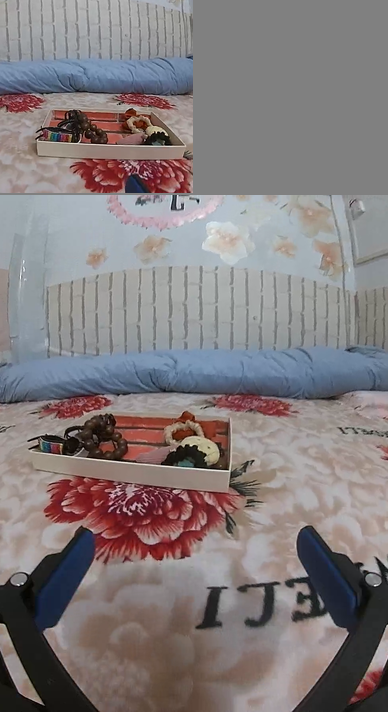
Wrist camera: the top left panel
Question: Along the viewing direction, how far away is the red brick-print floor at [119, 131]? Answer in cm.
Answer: 51 centimeters

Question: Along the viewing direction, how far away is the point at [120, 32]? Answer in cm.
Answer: 137 centimeters

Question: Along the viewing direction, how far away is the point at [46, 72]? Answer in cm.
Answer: 89 centimeters

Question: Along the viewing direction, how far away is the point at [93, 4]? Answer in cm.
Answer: 127 centimeters

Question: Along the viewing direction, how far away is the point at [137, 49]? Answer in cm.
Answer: 142 centimeters

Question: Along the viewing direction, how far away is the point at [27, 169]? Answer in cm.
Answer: 31 centimeters

